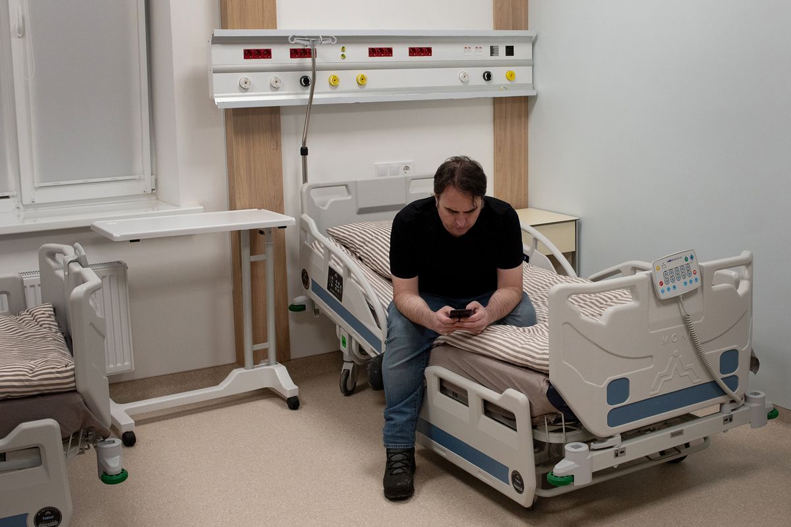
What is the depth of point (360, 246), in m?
3.461
